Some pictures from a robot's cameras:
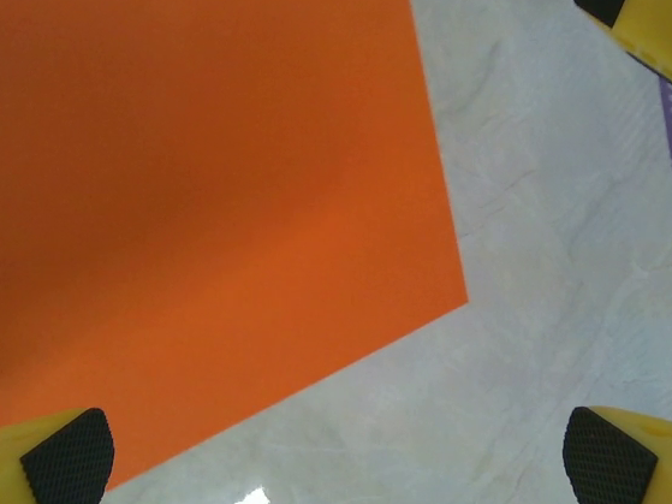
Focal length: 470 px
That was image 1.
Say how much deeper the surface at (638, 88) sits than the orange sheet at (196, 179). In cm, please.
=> 22.9
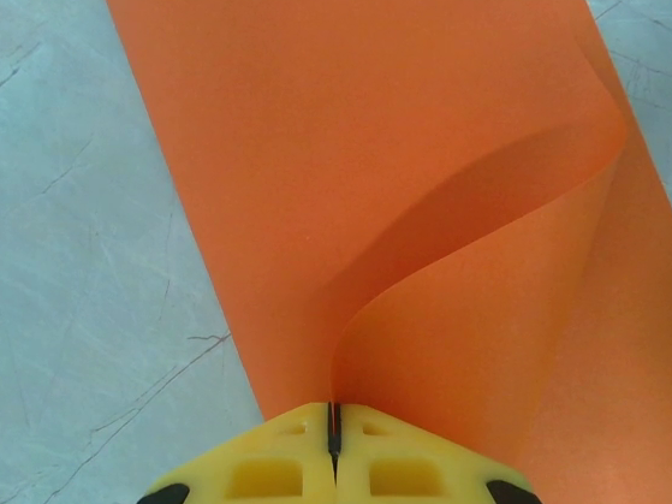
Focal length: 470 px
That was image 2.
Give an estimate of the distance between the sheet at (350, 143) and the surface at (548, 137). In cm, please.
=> 4.1
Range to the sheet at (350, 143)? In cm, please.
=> 10.2
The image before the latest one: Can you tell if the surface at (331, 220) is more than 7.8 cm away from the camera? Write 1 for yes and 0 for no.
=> 1
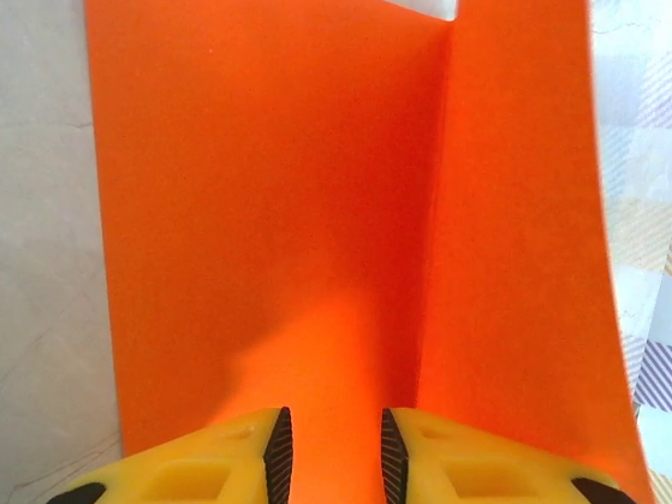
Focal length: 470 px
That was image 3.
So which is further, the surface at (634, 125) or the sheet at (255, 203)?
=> surface at (634, 125)
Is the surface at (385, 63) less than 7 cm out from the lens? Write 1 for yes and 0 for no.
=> 0
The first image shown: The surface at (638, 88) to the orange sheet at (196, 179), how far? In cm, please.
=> 37.6
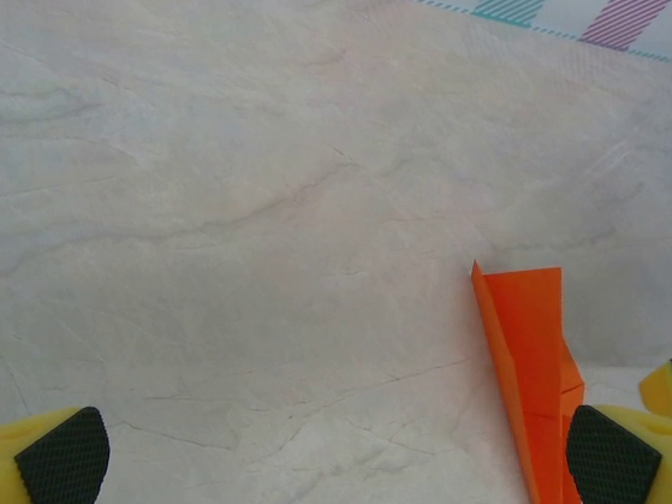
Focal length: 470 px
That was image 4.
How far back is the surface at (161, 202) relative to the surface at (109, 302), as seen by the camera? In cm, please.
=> 4.4
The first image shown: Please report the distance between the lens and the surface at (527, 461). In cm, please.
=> 24.4
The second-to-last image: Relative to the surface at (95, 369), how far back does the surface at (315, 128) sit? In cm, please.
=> 2.3
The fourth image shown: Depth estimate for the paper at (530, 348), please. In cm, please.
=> 31.9
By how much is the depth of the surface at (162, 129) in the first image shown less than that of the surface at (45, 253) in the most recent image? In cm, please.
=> 15.1
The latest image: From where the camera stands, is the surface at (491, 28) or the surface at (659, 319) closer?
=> surface at (659, 319)
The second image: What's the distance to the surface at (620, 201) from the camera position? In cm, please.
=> 9.7
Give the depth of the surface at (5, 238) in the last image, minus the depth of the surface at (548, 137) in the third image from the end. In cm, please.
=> 18.3
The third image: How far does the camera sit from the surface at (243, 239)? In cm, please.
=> 9.3
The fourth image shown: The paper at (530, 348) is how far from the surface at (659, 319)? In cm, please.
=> 18.1
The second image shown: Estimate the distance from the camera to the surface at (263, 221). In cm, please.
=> 10.3
